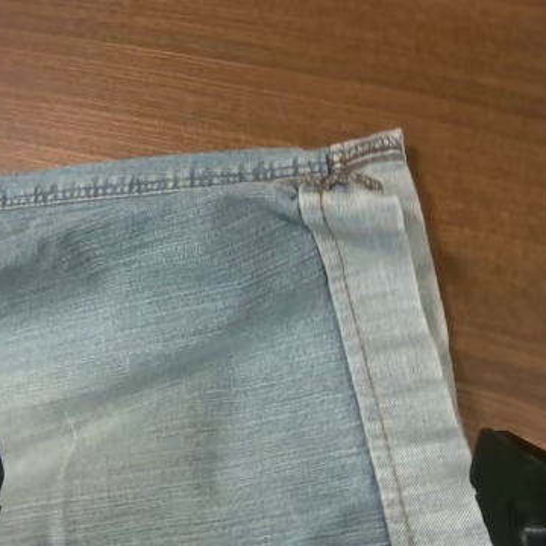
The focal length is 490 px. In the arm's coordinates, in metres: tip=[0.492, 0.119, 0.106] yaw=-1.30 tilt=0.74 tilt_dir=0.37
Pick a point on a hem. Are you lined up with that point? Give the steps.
Hem: pixel (381, 334)
Spot straight below the gripper: (274, 439)
Offset right in the picture: about 0.046 m
Offset up in the picture: about 0.042 m
Picture right, in the arm's axes = (cos(yaw), sin(yaw)) = (cos(-1.30), sin(-1.30)) = (0.267, -0.964)
Picture up, in the arm's axes = (-sin(yaw), cos(yaw)) = (0.964, 0.267)
Move = offset right * picture right + offset up * picture up = 0.046 * (0.267, -0.964) + 0.042 * (0.964, 0.267) = (0.053, -0.033) m
Goal = tip + move = (0.492, 0.119) + (0.053, -0.033) = (0.545, 0.086) m
Length of the move = sqrt(0.053^2 + (-0.033)^2) = 0.062 m
Lined up (within 0.02 m)? 0.062 >= 0.02, so no
